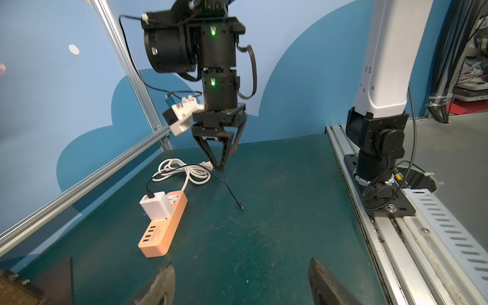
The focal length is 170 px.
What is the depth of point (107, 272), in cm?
32.1
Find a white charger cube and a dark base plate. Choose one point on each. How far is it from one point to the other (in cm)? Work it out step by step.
White charger cube: at (158, 208), depth ≈ 35.3 cm
Dark base plate: at (405, 210), depth ≈ 29.4 cm
Gap across the image ≈ 45.6 cm
Depth gap = 35.3 - 29.4 = 5.9 cm
Distance = √(gap across the image² + depth gap²) = √(45.6² + 5.9²) = 46.0 cm
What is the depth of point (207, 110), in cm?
24.8
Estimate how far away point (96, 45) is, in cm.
56.0
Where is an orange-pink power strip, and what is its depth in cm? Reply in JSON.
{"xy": [156, 239], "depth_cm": 32.5}
